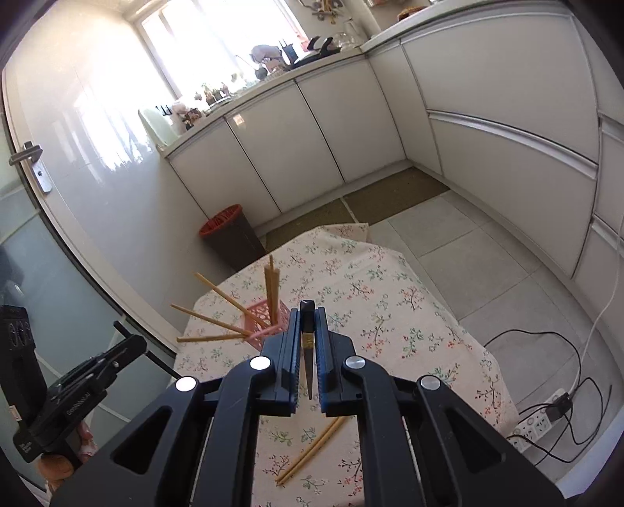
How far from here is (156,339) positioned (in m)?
0.541

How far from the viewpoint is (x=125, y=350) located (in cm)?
14.7

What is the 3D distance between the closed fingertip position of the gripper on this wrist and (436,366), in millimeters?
265

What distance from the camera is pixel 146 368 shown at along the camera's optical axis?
0.473 metres

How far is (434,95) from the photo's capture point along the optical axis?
0.631m

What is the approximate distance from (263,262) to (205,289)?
53.5cm

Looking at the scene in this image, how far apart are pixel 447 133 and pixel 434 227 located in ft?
1.242

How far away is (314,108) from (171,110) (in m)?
1.051

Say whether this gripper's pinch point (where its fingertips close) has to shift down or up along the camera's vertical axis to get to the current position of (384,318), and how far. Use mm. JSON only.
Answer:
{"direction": "down", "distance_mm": 68}

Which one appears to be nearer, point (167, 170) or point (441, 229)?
point (441, 229)

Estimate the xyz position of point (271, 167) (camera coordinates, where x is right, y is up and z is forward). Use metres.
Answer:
(-0.196, 0.476, 1.206)

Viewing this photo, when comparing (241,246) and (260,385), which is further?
(241,246)

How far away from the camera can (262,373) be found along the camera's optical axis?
2.90 inches

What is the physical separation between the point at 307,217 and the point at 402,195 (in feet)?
1.825

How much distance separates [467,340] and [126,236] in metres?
1.007

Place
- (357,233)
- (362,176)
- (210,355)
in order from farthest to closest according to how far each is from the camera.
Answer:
(362,176)
(357,233)
(210,355)

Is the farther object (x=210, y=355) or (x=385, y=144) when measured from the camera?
(x=385, y=144)

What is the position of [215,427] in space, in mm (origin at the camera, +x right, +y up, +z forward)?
(-25, -45, 49)

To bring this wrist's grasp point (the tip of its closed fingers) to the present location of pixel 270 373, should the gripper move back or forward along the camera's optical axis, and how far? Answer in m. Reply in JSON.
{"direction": "back", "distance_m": 0.054}

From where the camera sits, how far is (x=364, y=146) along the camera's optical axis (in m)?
1.179

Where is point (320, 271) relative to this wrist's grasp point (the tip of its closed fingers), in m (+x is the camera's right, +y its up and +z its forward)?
(0.027, 0.004, 0.434)

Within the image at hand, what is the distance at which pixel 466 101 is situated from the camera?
49.1 cm

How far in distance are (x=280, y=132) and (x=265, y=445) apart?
1.235m

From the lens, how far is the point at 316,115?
1063mm

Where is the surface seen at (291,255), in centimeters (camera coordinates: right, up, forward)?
(-4.5, 0.6, 64.9)

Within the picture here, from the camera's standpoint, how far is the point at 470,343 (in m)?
0.300

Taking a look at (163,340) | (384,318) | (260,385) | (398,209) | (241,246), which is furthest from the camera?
(241,246)
